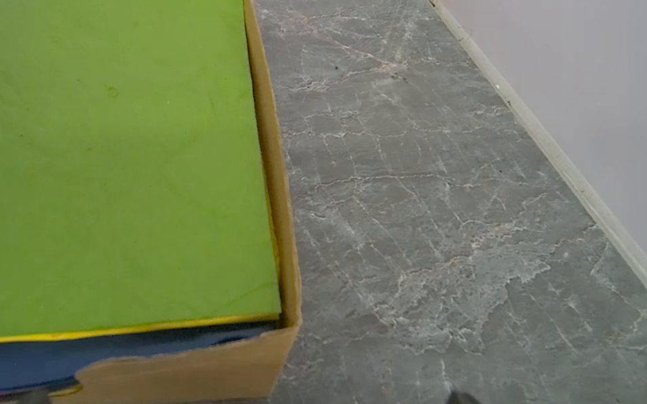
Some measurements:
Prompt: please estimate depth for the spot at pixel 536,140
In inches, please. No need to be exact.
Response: 12

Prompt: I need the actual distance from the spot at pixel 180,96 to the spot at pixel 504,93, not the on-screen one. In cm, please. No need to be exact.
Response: 23

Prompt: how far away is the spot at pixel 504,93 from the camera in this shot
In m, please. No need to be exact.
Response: 0.33

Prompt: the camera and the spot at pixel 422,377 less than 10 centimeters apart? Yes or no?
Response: No.

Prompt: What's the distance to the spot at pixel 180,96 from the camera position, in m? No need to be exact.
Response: 0.19

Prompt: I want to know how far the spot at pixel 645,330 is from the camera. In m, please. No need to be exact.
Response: 0.24

